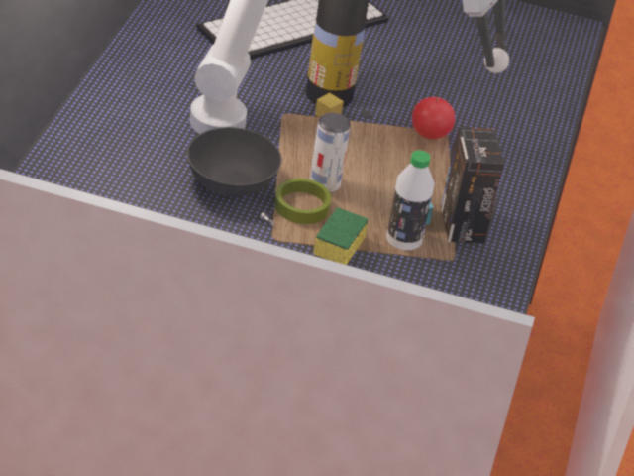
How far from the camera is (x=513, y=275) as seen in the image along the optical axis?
2.55 metres

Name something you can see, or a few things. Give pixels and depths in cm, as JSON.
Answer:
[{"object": "can", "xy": [330, 150], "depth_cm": 259.3}]

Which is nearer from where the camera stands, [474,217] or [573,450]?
[474,217]

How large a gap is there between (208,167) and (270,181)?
0.12 meters

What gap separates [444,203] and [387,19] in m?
0.59

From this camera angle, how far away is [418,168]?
247.9cm

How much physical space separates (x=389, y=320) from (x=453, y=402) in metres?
0.16

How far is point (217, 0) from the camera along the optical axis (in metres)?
3.08

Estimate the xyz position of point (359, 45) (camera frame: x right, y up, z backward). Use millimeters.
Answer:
(74, 339, -2784)

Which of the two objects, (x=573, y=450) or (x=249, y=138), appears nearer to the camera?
(x=249, y=138)

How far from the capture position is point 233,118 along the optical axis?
2.73 metres

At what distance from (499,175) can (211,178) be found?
19.11 inches

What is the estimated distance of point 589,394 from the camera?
3203 mm

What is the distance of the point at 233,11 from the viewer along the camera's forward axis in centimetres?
259.3

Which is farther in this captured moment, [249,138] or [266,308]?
[249,138]

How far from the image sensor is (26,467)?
2600 mm

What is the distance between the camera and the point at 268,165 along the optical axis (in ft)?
8.71

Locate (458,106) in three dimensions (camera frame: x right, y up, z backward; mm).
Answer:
(259, 241, -2902)
